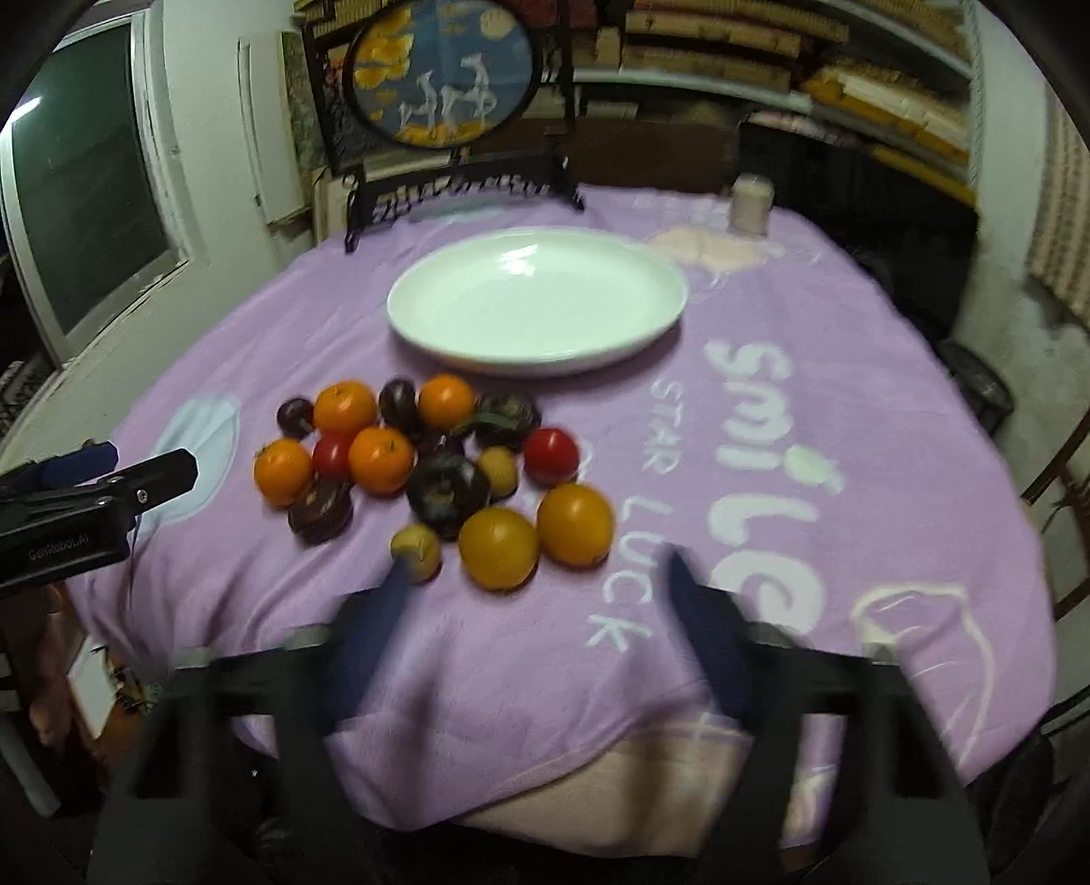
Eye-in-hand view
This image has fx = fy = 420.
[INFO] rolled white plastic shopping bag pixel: Not in view.
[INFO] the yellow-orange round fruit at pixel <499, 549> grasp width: 4 centimetres.
